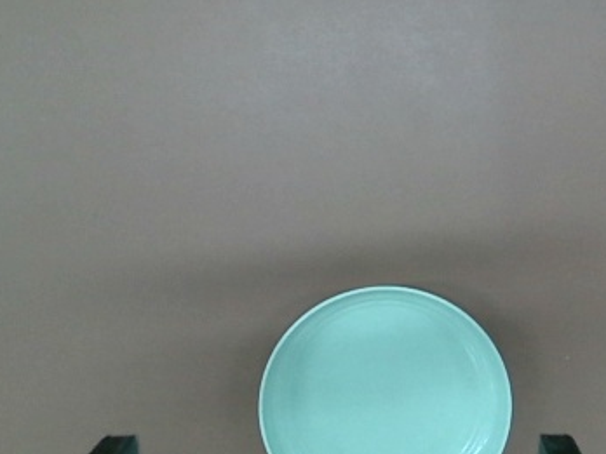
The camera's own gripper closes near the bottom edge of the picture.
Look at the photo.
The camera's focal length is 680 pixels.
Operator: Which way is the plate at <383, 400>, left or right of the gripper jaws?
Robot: right
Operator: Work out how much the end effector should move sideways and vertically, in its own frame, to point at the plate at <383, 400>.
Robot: 1.0 centimeters right, 13.6 centimeters down
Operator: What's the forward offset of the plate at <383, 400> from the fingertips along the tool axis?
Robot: 36.9 centimeters
